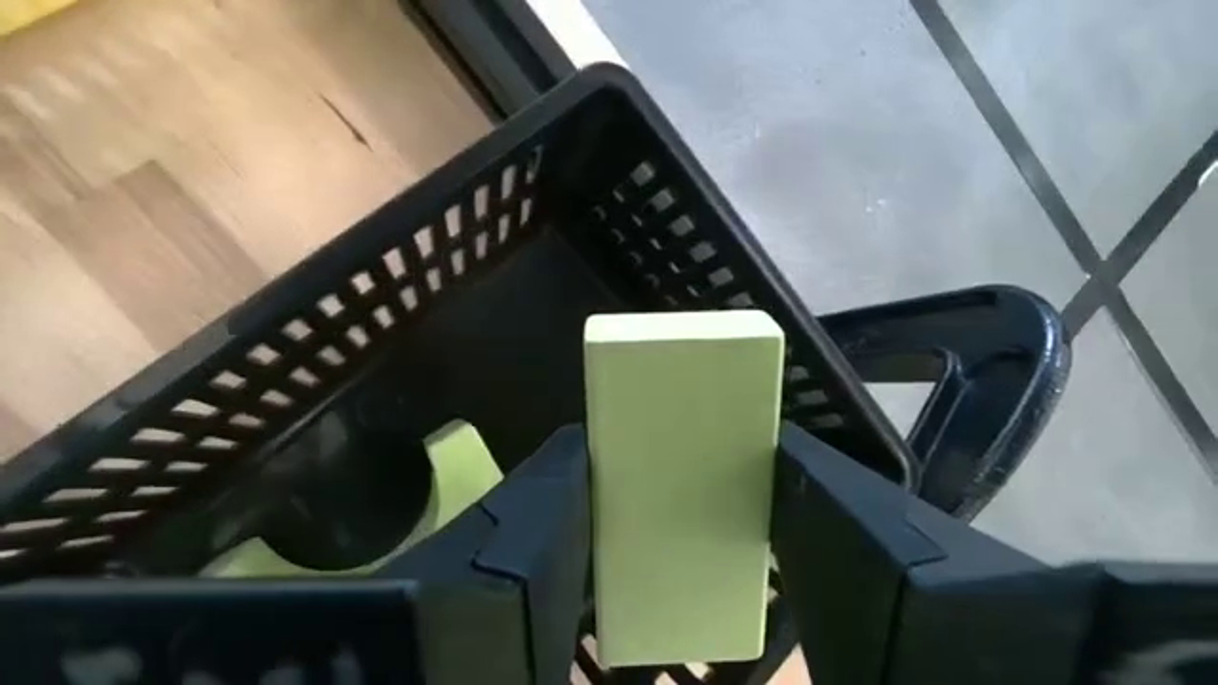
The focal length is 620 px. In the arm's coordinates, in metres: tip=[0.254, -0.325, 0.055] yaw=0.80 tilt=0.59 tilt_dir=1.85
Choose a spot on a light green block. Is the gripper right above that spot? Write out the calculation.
Light green block: at (682, 370)
Spot straight below the gripper: (680, 450)
Error right in the image ≈ -0.008 m
Error up in the image ≈ 0.012 m
Image right, in the arm's axes = (cos(yaw), sin(yaw)) = (cos(0.80), sin(0.80)) = (0.697, 0.717)
Image up, in the arm's axes = (-sin(yaw), cos(yaw)) = (-0.717, 0.697)
Move = error right × image right + error up × image up = -0.008 × (0.697, 0.717) + 0.012 × (-0.717, 0.697) = (-0.014, 0.003) m
New position = tip + move = (0.254, -0.325) + (-0.014, 0.003) = (0.240, -0.322) m
Length of the move = √((-0.014)² + 0.003²) = 0.014 m
Lined up (within 0.02 m)? 0.014 < 0.02, so yes
